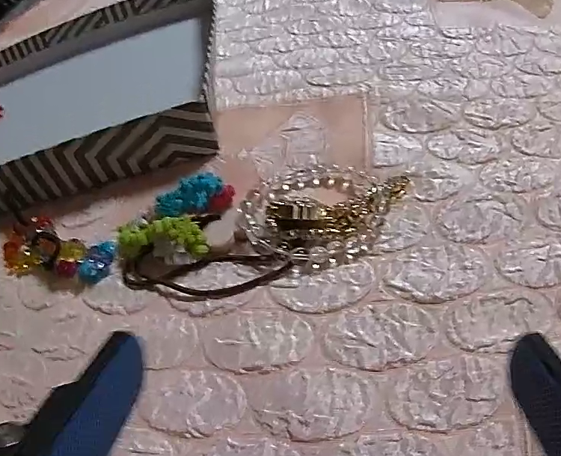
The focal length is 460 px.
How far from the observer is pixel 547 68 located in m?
0.26

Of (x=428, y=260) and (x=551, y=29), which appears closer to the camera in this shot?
(x=428, y=260)

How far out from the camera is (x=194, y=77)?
0.32m

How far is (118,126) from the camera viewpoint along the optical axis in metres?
0.23

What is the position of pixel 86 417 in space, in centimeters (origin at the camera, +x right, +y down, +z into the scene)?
(-3.8, 3.6, 7.8)

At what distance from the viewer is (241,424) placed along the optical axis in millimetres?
159

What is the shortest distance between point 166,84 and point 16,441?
0.30 metres

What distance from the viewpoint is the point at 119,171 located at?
25.5cm

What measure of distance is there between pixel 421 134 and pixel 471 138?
0.03 meters

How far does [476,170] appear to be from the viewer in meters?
0.21

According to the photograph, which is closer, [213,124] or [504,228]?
[504,228]

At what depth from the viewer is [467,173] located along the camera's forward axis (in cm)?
21.4

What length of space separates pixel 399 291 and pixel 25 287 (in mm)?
191

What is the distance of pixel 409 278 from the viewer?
183mm

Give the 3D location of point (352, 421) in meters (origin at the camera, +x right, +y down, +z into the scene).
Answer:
(0.024, 0.068, 0.150)

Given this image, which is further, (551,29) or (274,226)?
(551,29)

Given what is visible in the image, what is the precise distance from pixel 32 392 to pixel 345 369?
141 mm
